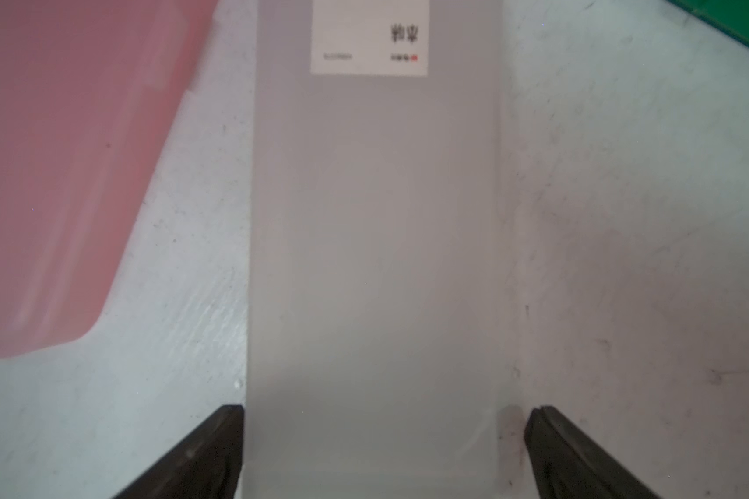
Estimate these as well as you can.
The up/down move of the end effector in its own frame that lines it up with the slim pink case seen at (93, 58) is 9.9 centimeters up.
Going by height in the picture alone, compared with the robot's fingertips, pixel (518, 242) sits higher.
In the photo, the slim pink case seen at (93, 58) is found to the left of the gripper.
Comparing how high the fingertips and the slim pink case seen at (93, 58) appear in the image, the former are lower.
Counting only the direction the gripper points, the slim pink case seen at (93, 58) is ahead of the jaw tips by 5.3 centimeters.
